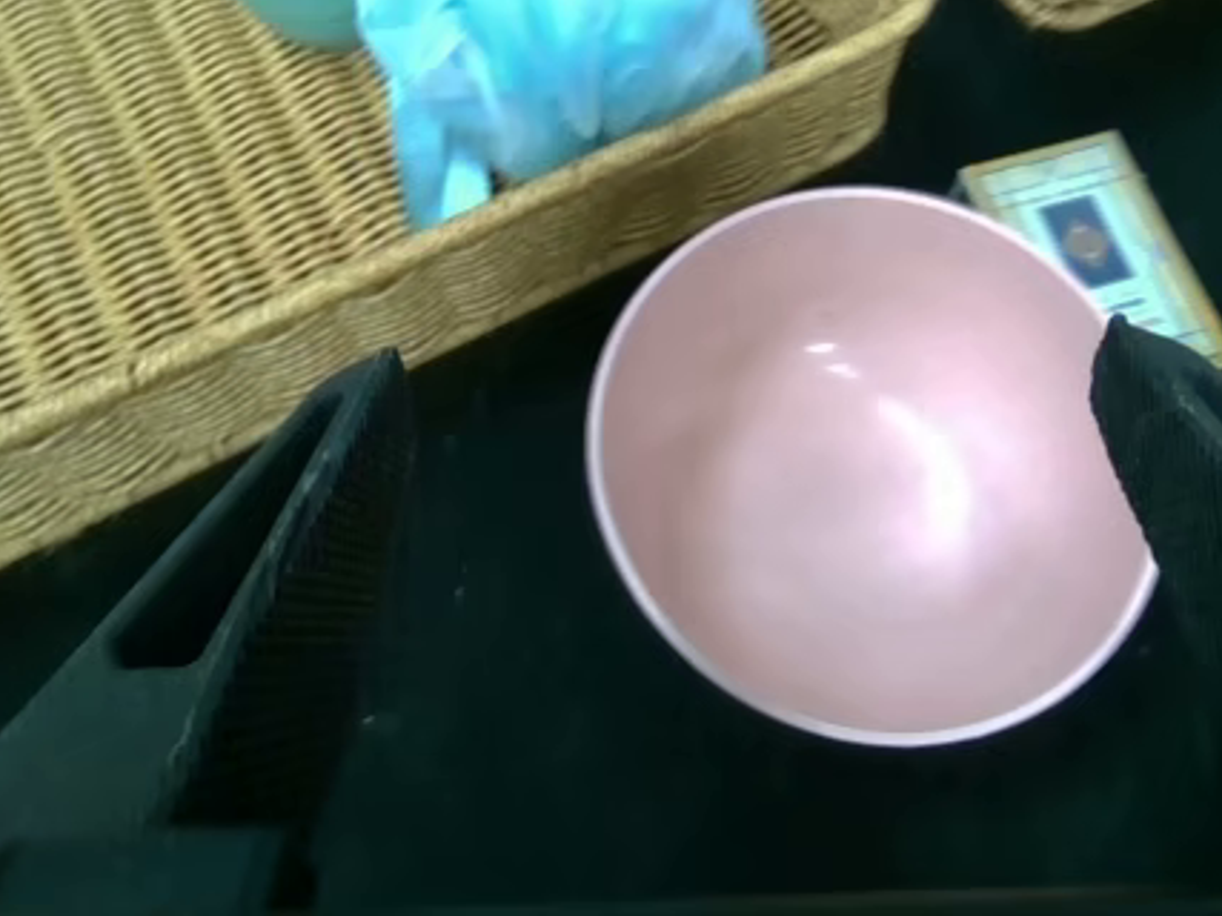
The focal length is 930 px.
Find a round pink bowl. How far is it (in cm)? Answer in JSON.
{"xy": [882, 470], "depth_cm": 29.6}
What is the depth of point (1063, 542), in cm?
25.7
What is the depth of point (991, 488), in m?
0.29
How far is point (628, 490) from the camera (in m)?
0.26
